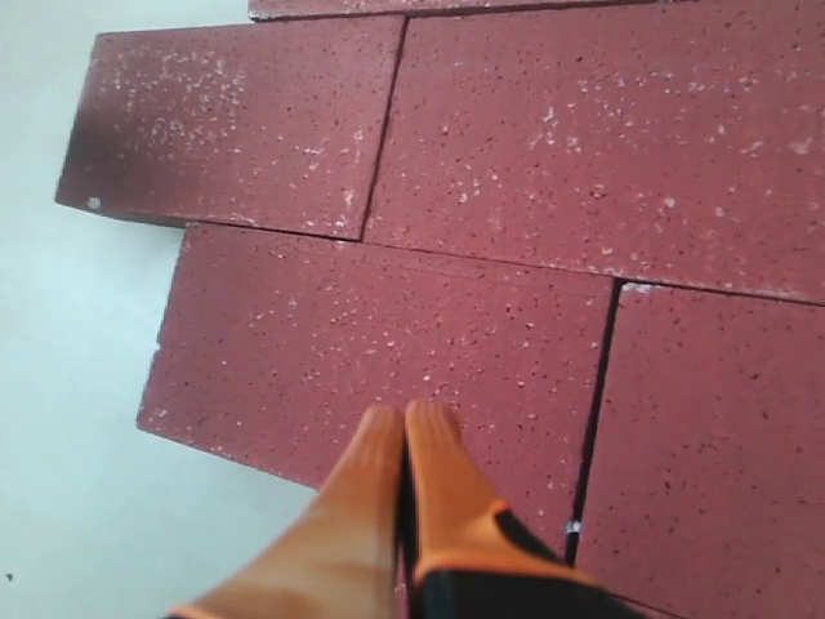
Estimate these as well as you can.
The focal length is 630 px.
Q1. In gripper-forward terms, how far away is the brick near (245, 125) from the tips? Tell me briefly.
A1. The brick near (245, 125) is 0.274 m ahead.

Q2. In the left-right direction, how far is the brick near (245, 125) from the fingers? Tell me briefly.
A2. Roughly 0.091 m left for the brick near (245, 125).

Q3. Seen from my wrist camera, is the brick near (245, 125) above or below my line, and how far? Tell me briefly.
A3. Just 0.029 m up.

